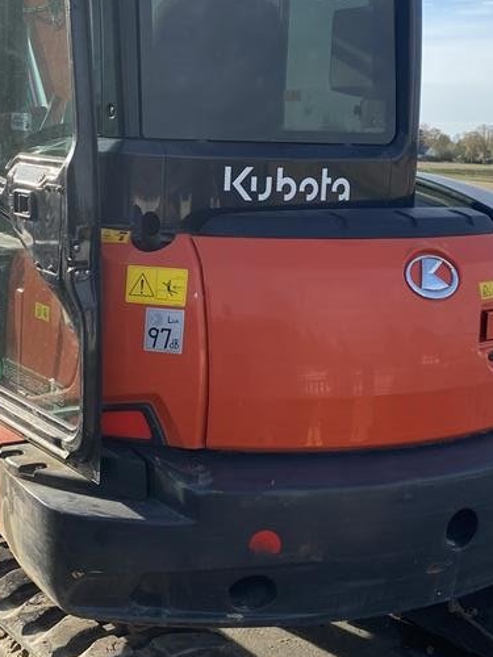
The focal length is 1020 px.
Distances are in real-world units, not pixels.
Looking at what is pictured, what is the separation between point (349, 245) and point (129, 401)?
32.0 inches

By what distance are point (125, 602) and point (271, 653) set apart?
1894 millimetres

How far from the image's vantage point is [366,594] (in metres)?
3.16

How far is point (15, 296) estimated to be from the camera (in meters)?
3.57

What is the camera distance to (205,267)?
296 cm

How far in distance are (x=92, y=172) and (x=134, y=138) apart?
0.64 ft

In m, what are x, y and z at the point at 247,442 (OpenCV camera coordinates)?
(0.00, 0.34, 3.08)

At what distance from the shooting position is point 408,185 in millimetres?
3480

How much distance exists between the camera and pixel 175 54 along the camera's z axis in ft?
9.89

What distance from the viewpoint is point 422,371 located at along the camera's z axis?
3184mm

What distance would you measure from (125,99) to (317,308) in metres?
0.84

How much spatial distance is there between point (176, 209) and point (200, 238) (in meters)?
0.11

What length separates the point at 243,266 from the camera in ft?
9.74

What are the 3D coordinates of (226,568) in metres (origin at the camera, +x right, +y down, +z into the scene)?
(-0.06, 0.70, 3.00)

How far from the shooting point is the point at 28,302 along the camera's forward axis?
347 centimetres

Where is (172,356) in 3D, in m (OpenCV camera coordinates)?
(-0.22, 0.08, 3.00)

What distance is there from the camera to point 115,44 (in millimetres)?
2928

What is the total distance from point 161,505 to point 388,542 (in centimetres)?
70
